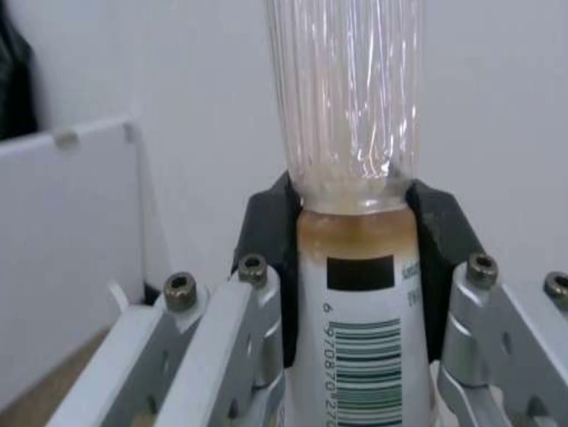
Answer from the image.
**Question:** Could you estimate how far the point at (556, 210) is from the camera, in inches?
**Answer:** about 21.5 inches

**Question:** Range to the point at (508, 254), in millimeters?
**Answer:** about 600 millimeters

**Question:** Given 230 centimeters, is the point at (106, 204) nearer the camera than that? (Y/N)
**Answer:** Y

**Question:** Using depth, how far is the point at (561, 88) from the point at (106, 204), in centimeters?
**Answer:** about 94.5 centimeters

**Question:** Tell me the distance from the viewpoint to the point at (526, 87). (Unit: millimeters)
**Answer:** about 523 millimeters

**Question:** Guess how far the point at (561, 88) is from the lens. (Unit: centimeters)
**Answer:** about 50.0 centimeters

